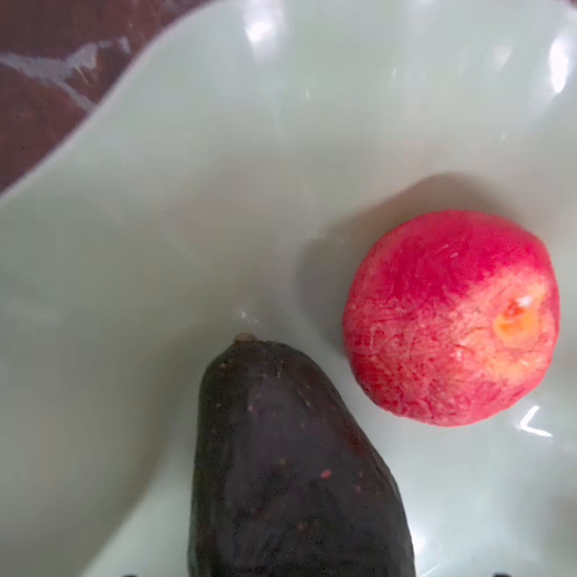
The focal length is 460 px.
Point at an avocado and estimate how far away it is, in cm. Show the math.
Pixel: (294, 536)
Endpoints: (190, 528), (411, 541)
Size in pixels = √((411 − 190)² + (541 − 528)²) = 221 px
Real size ≈ 5.1 cm
Depth = focal length × real size / size in pixels = 460 × 5.1 / 221 = 10.6 cm
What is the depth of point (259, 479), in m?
0.102
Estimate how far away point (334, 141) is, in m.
0.109
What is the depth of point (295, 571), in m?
0.097
